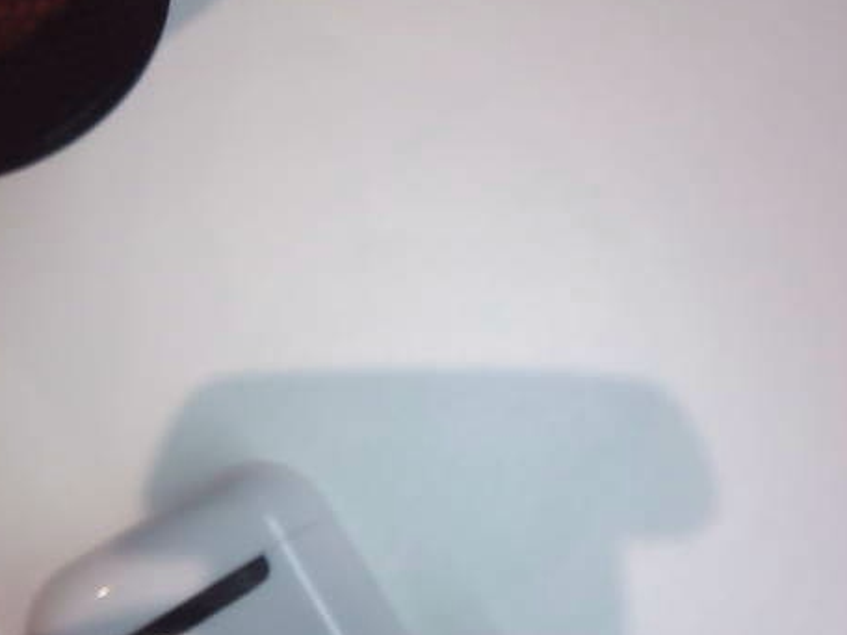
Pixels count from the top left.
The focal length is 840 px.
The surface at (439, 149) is 0.0 cm above the table.
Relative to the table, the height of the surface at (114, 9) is 1.7 cm.
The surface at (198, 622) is 2.2 cm above the table.
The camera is 13.4 cm above the table.
